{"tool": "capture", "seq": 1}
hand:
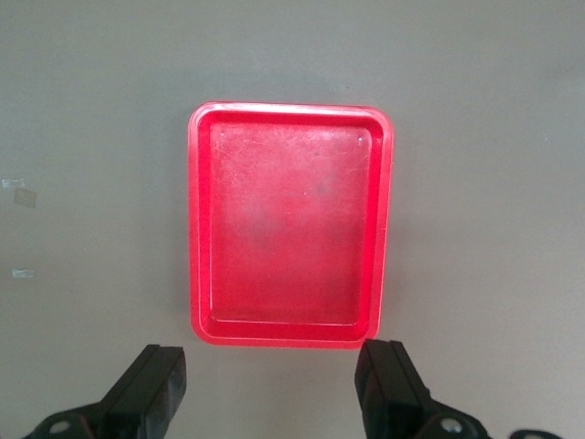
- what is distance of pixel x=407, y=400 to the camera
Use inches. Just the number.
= 5.8
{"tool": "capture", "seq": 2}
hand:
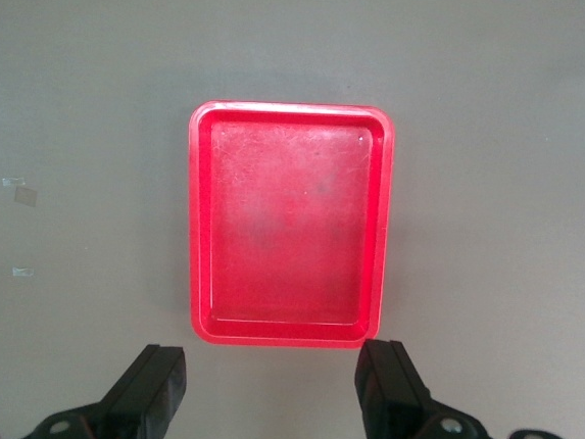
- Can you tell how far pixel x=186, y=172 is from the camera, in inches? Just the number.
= 21.6
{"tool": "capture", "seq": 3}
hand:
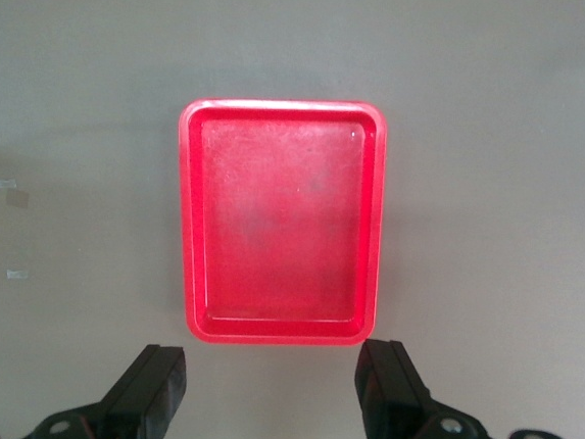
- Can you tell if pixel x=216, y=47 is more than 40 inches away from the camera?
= No
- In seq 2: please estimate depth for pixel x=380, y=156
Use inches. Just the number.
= 20.5
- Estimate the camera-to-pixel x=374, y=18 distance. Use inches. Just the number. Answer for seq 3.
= 19.8
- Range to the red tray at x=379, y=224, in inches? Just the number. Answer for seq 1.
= 20.7
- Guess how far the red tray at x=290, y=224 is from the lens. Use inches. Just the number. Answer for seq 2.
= 21.8
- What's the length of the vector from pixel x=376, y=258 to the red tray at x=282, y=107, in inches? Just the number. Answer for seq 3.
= 9.2
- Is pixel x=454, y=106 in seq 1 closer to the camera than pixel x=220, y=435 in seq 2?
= Yes
